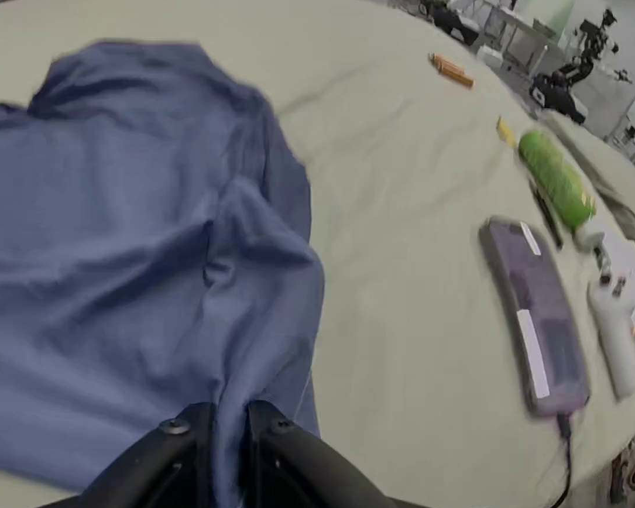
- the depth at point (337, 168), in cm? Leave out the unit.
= 27
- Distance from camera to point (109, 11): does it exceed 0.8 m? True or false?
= False.
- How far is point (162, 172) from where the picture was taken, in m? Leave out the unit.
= 0.21
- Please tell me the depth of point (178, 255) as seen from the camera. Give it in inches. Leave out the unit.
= 5
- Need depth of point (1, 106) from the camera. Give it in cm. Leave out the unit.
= 21
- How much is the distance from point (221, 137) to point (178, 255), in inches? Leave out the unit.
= 5
